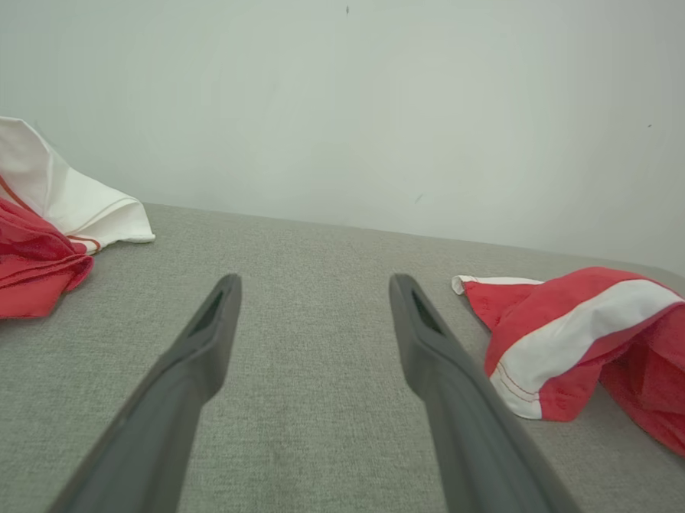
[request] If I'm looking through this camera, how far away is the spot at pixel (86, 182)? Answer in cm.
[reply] 28.3 cm
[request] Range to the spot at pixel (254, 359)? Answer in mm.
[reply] 220 mm
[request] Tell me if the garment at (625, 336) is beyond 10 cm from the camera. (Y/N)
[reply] Y
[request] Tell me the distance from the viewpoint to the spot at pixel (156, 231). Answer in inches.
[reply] 12.7 in
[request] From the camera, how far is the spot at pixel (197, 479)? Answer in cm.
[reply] 16.0 cm
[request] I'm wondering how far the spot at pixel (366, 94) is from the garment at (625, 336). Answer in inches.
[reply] 17.1 in
